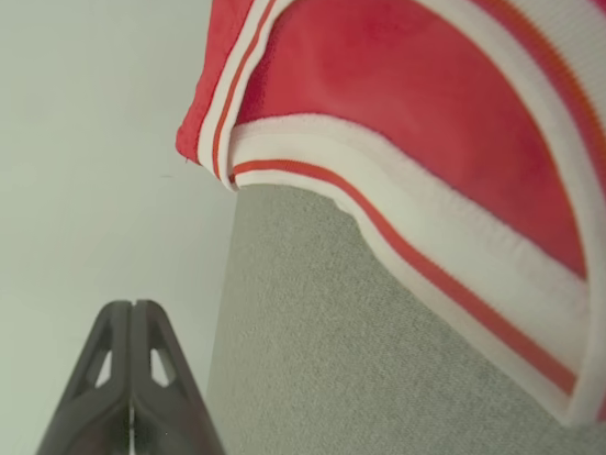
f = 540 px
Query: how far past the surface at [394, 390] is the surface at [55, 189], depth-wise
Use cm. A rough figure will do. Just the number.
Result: 29
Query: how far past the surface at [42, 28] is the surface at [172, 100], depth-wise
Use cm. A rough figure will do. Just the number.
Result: 7
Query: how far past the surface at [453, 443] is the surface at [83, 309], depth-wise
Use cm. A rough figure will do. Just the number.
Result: 38
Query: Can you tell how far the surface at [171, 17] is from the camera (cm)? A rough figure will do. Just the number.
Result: 50
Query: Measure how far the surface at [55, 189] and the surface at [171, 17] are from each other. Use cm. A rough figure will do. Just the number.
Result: 21
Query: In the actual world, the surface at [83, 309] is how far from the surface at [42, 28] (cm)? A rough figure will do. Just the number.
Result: 30
